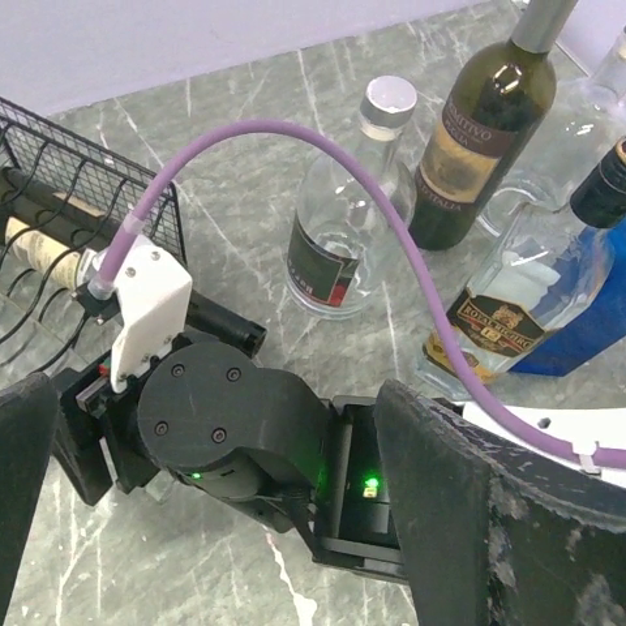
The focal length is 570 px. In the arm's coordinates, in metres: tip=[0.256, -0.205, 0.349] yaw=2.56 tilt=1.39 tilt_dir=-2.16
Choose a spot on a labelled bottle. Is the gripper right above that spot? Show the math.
Labelled bottle: at (537, 279)
Spot straight below the gripper: (210, 463)
Error right in the image ≈ 0.196 m
Error up in the image ≈ 0.130 m
Image right, in the arm's axes = (cos(yaw), sin(yaw)) = (cos(2.56), sin(2.56)) = (-0.836, 0.549)
Image up, in the arm's axes = (-sin(yaw), cos(yaw)) = (-0.549, -0.836)
Move = error right · image right + error up · image up = 0.196 · (-0.836, 0.549) + 0.130 · (-0.549, -0.836) = (-0.235, -0.001) m
Goal = tip + move = (0.256, -0.205) + (-0.235, -0.001) = (0.021, -0.206) m
Length of the move = √((-0.235)² + (-0.001)²) = 0.235 m
Lined up (within 0.02 m)? 0.235 ≥ 0.02, so no
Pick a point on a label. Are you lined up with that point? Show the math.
Label: at (322, 270)
Spot straight below the gripper: (210, 463)
Error right in the image ≈ 0.088 m
Error up in the image ≈ 0.204 m
Image right, in the arm's axes = (cos(yaw), sin(yaw)) = (cos(2.56), sin(2.56)) = (-0.836, 0.549)
Image up, in the arm's axes = (-sin(yaw), cos(yaw)) = (-0.549, -0.836)
Move = error right · image right + error up · image up = 0.088 · (-0.836, 0.549) + 0.204 · (-0.549, -0.836) = (-0.186, -0.122) m
Goal = tip + move = (0.256, -0.205) + (-0.186, -0.122) = (0.070, -0.327) m
Length of the move = √((-0.186)² + (-0.122)²) = 0.222 m
Lined up (within 0.02 m)? 0.222 ≥ 0.02, so no
